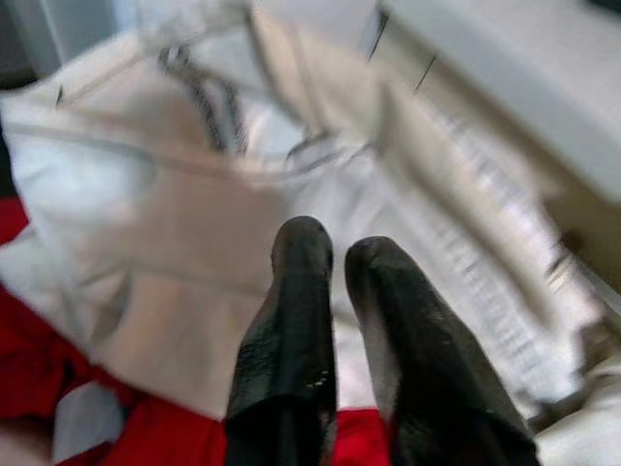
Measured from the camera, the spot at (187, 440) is 15 centimetres away.
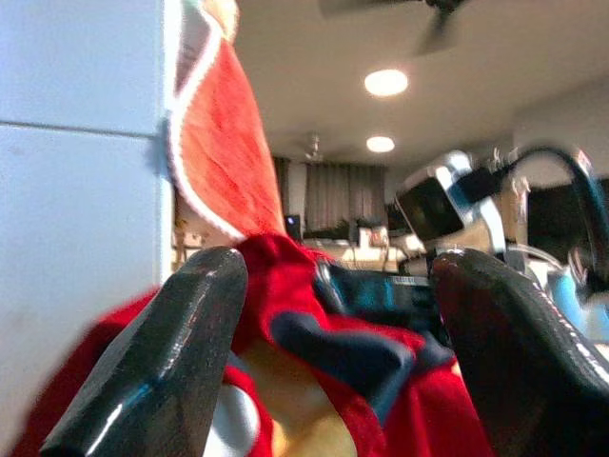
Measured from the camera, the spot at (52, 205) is 29 centimetres away.
